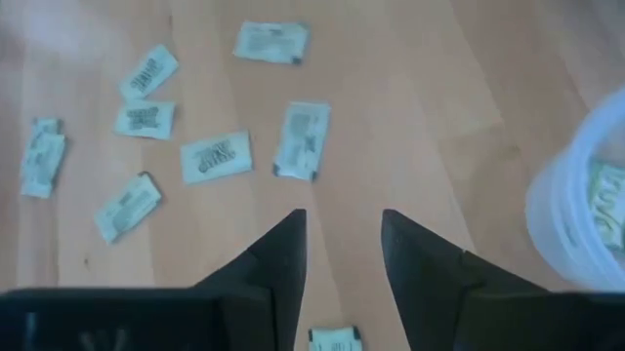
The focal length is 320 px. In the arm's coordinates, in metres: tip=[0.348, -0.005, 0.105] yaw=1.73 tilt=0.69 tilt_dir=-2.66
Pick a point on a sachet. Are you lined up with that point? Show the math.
Sachet: pixel (607, 195)
Going straight down, the gripper lands at: (368, 247)
Offset right in the image ~ 0.140 m
Offset up in the image ~ 0.028 m
Image right, in the arm's axes = (cos(yaw), sin(yaw)) = (cos(1.73), sin(1.73)) = (-0.159, 0.987)
Image up, in the arm's axes = (-sin(yaw), cos(yaw)) = (-0.987, -0.159)
Move = offset right * image right + offset up * image up = 0.140 * (-0.159, 0.987) + 0.028 * (-0.987, -0.159) = (-0.050, 0.134) m
New position = tip + move = (0.348, -0.005) + (-0.050, 0.134) = (0.298, 0.129) m
Length of the move = sqrt((-0.050)**2 + 0.134**2) = 0.143 m
Lined up (within 0.02 m)? 0.143 >= 0.02, so no
